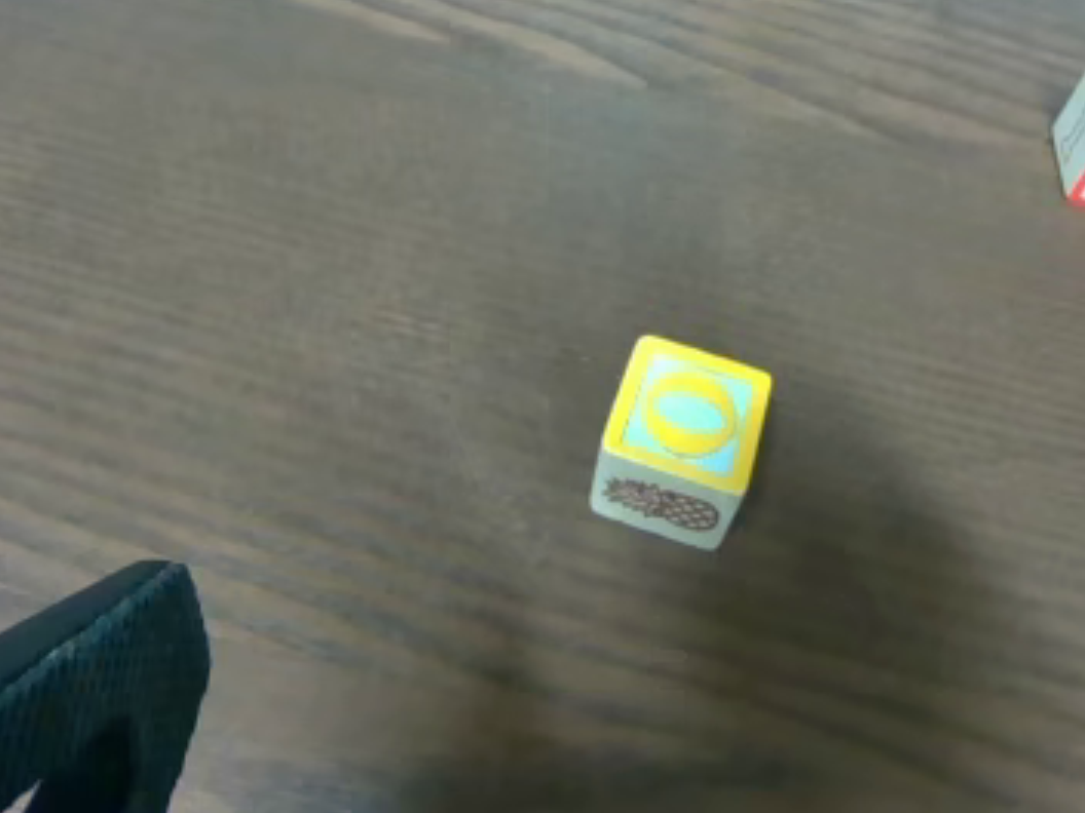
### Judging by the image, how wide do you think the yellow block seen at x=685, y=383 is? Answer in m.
Something like 0.029 m.

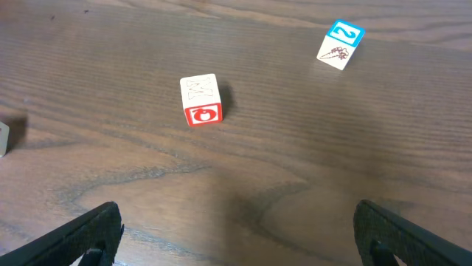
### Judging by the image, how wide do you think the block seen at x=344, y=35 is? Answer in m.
Something like 0.030 m.

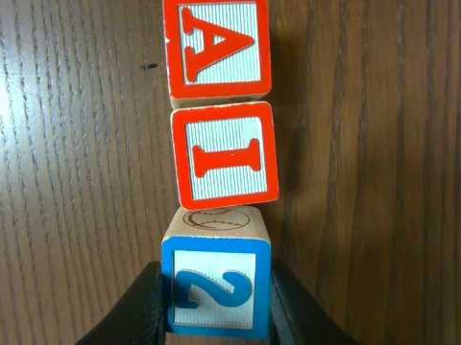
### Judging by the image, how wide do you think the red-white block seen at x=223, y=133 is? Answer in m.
Something like 0.027 m.

